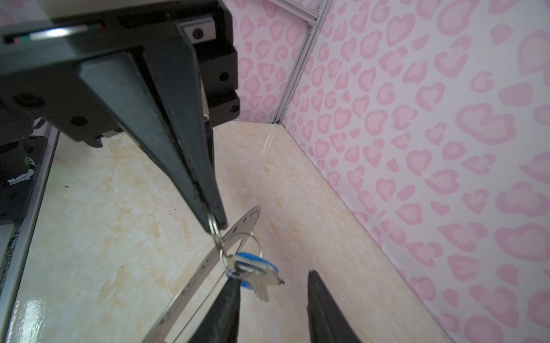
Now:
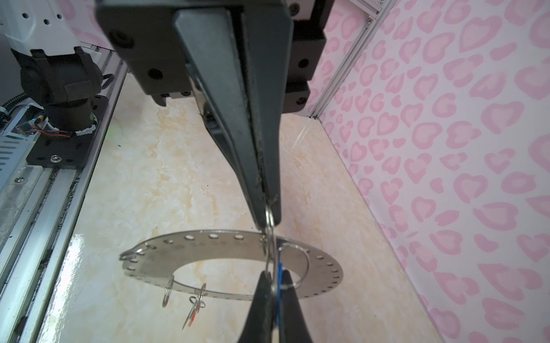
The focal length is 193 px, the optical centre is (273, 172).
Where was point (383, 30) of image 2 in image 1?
[323, 34]
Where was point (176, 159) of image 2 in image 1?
[136, 189]
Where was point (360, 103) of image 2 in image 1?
[316, 103]
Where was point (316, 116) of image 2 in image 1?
[279, 121]
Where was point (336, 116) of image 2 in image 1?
[297, 118]
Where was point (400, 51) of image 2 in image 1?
[341, 51]
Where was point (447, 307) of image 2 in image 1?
[421, 273]
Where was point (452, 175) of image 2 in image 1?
[403, 154]
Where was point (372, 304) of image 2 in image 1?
[356, 288]
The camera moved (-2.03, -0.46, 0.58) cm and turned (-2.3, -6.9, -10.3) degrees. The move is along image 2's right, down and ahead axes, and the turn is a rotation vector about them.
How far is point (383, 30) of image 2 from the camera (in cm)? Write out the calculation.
Same point in image 1: (323, 34)
Lens distortion: small, but non-square pixels can throw off triangulation
Depth by eye ≈ 66.6 cm
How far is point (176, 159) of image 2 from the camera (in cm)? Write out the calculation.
Same point in image 1: (136, 189)
Lens distortion: small
Corrected for the turn = (136, 189) rotated by (2.3, 6.9, 10.3) degrees = (168, 159)
Parallax in x = 168 − 176 = -8 px, too small to triangulate
Depth by eye ≈ 44.1 cm
